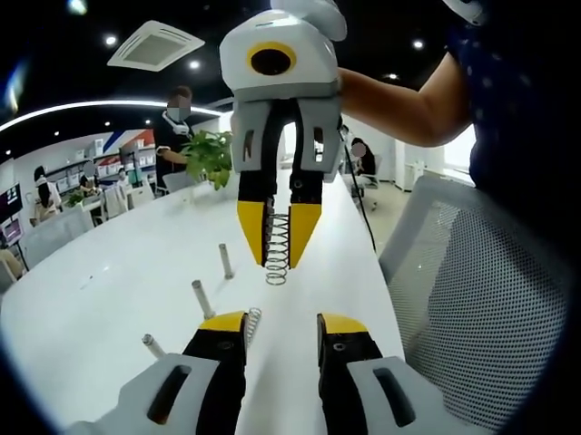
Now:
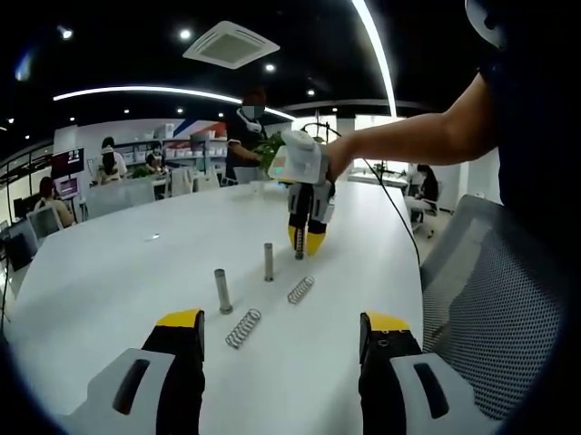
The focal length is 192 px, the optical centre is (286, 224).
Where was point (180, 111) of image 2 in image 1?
[107, 124]
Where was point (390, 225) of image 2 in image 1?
[337, 210]
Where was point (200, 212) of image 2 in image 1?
[131, 236]
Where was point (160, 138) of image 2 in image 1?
[90, 156]
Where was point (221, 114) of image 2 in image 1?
[147, 121]
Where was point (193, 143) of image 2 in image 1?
[123, 156]
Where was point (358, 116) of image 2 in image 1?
hidden
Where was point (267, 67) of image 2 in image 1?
[191, 65]
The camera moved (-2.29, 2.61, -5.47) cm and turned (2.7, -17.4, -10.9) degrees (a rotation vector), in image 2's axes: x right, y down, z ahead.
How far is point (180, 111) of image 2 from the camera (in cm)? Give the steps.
Match in image 1: (107, 124)
Lens distortion: too large to triangulate
Depth by eye ≈ 386.9 cm
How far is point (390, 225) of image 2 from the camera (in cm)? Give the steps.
Match in image 1: (337, 210)
Lens distortion: too large to triangulate
Depth by eye ≈ 53.5 cm
